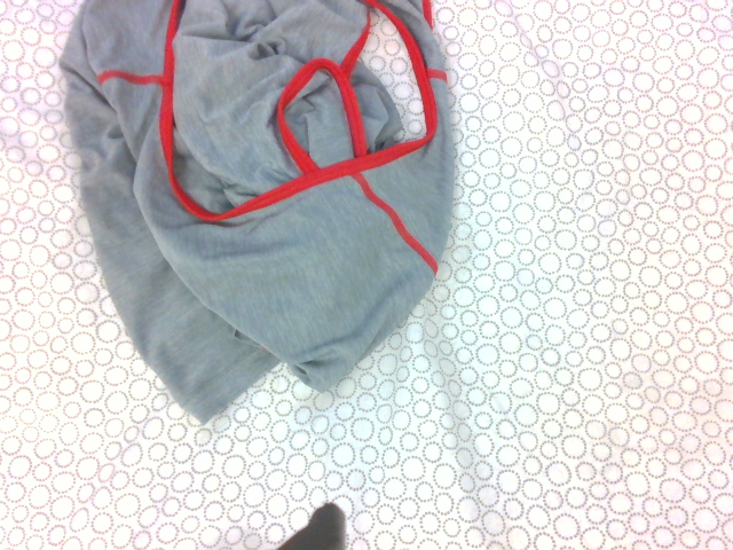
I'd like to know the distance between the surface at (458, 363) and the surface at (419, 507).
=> Around 3 in, point to point.
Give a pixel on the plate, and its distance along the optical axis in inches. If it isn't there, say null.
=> null
